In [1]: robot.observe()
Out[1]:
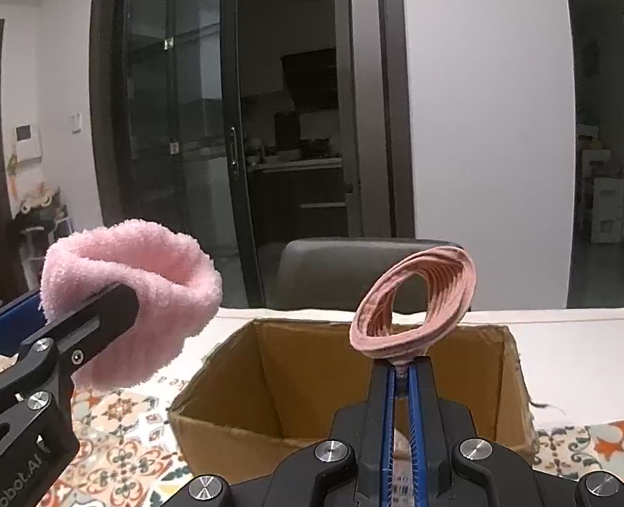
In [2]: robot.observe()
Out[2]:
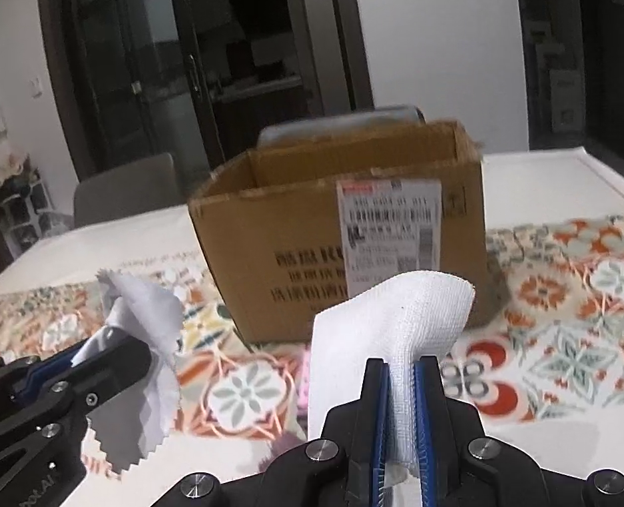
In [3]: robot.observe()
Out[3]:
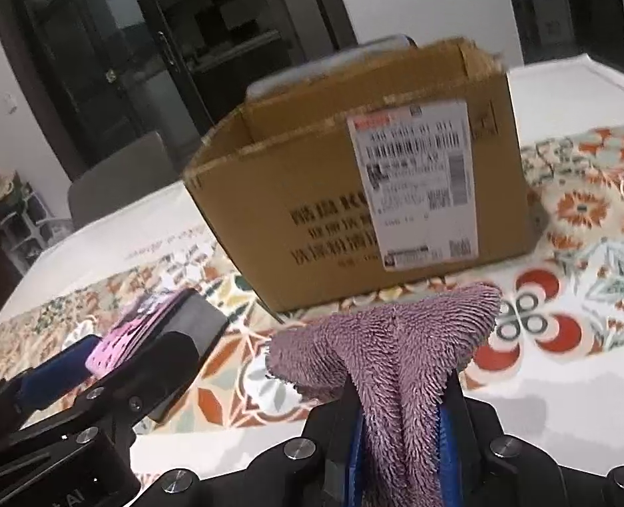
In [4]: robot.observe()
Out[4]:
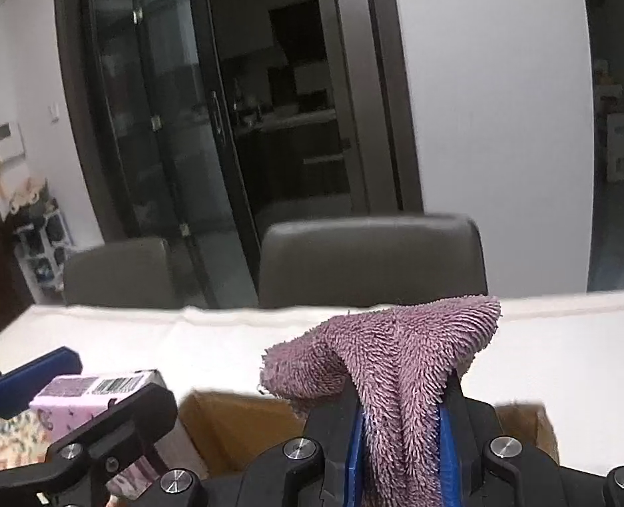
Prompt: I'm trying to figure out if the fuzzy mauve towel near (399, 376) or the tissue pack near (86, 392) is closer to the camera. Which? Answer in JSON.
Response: {"answer": "fuzzy mauve towel"}

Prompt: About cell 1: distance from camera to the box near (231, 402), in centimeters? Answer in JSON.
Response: {"answer_cm": 32.8}

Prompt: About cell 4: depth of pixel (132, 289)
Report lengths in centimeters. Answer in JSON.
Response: {"answer_cm": 79.6}

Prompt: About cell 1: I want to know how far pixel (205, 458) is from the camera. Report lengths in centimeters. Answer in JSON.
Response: {"answer_cm": 24.5}

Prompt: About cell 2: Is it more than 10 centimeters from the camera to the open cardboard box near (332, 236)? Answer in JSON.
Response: {"answer": true}

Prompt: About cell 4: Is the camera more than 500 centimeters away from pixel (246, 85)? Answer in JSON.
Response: {"answer": false}

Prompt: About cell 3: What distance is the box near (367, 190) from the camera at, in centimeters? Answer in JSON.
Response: {"answer_cm": 26.8}

